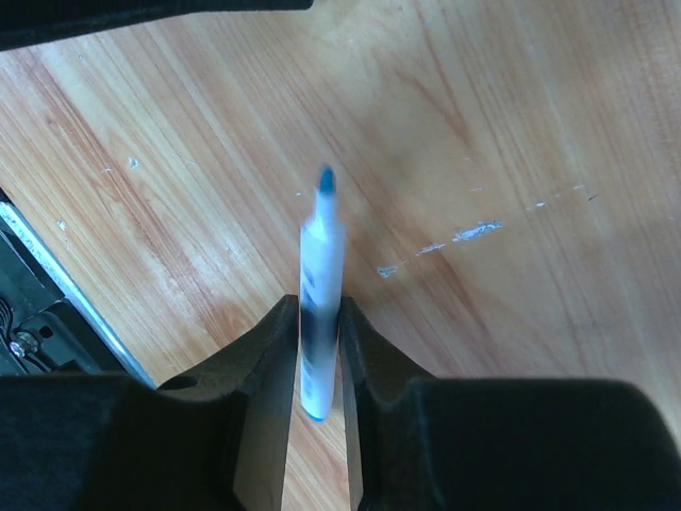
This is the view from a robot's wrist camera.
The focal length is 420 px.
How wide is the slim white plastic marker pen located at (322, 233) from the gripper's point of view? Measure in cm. 1.3 cm.
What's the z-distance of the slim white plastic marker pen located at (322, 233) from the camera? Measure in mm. 125 mm.
